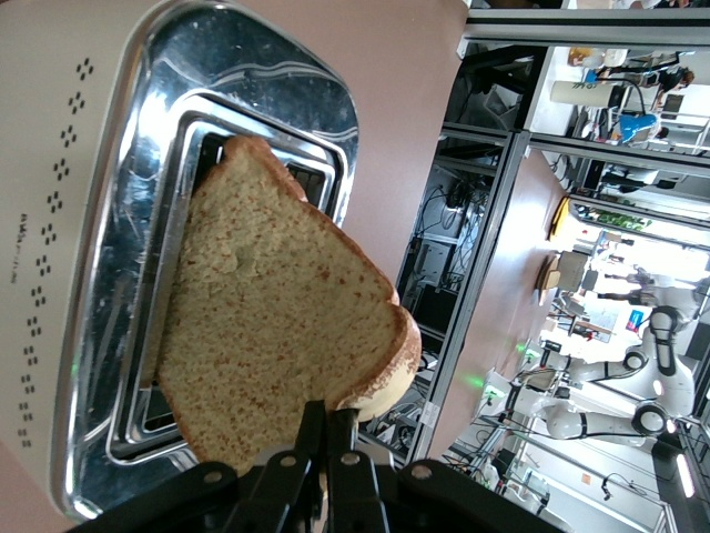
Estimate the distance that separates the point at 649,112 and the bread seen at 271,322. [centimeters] 215.0 centimeters
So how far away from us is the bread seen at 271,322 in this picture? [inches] 6.9 inches
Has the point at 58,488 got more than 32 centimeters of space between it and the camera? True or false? False
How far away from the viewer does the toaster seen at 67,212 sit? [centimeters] 15.9 centimeters
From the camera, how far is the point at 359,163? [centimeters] 58.6 centimeters
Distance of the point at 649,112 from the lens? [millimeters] 1782 millimeters
